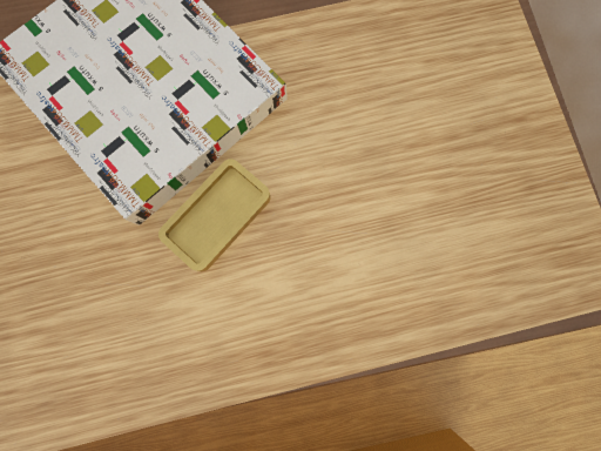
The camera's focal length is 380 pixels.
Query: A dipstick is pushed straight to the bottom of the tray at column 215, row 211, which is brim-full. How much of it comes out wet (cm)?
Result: 0.8 centimeters
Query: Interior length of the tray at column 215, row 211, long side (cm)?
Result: 9.0 centimeters
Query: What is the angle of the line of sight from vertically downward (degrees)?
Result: 10 degrees
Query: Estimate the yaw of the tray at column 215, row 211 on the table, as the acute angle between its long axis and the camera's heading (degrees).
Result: 41 degrees
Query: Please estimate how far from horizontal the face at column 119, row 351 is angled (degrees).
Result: 0 degrees
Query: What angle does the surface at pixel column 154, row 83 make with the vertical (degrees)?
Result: 90 degrees
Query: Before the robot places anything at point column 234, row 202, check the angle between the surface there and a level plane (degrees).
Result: 0 degrees
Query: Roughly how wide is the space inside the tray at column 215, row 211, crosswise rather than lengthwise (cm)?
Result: 4.4 centimeters
